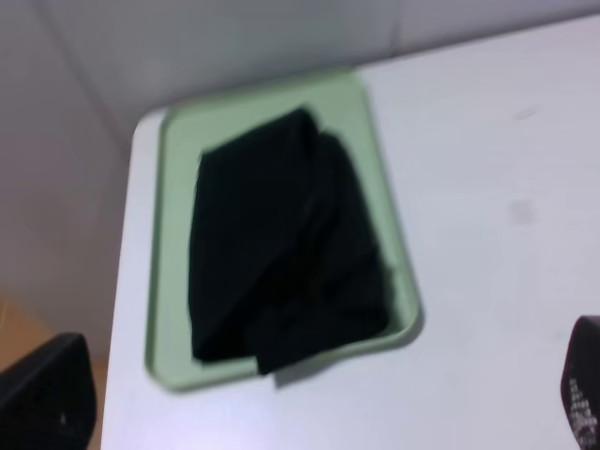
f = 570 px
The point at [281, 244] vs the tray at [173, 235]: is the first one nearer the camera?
Yes.
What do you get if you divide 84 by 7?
84 divided by 7 is 12.
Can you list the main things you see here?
Green tray, dark cloth, white table, gripper tips
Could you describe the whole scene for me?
A pale green tray with rounded corners sits on a white surface, holding a loosely folded dark cloth. The surroundings are plain and grey, and the picture is a bit blurry. Dark gripper parts show at the lower left and right edges.
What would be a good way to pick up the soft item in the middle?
Pinch a raised fold and lift
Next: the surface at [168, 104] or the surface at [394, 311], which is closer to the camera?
The surface at [394, 311].
